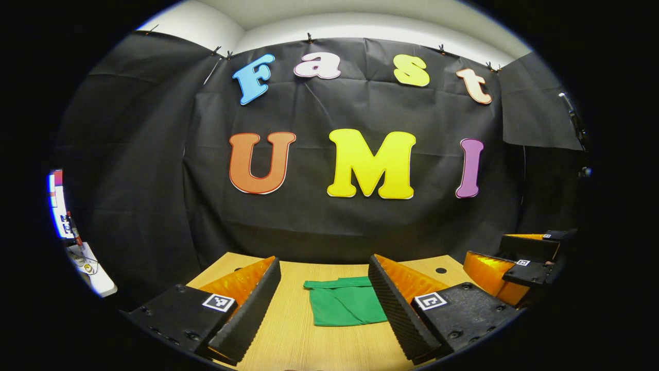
Input: need distance the green shirt at column 346, row 305 to pixel column 388, row 162
In centimetres, please.
Output: about 57.4 centimetres
Input: Need depth of the green shirt at column 346, row 305 from the camera. In centimetres, please.
Output: about 35.8 centimetres
Input: Now find how far pixel column 218, row 191 is from pixel column 383, row 239. In centimetres, please.
Output: about 74.2 centimetres
Input: If I'm looking through this camera, how far away is pixel column 383, row 239? In centimetres, please.
Output: about 62.2 centimetres
Input: Give me the depth of pixel column 293, row 100. In centimetres, please.
Output: about 57.6 centimetres
Input: Now find how far pixel column 232, row 163 is from pixel column 377, row 123. In centimetres, please.
Output: about 61.2 centimetres
